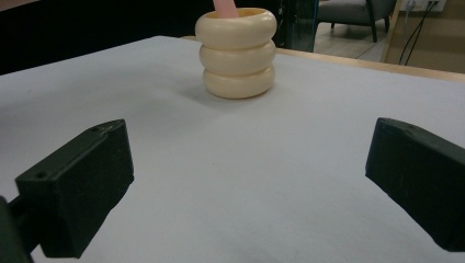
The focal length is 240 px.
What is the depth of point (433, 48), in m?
1.182
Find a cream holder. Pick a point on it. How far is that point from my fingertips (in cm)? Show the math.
Where the fingertips would meet: pixel (250, 145), depth ≈ 11.2 cm
Cream holder: pixel (238, 49), depth ≈ 28.2 cm
Forward = object depth - fingertip depth = 28.2 - 11.2 = 17.0 cm
Right of the fingertips ≈ -0.1 cm
Down from the fingertips ≈ -10.3 cm
Total distance = √(forward² + right² + down²) = √(17.0² + (-0.1)² + (-10.3)²) = 19.9 cm
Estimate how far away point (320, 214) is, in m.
0.164
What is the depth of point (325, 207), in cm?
16.8
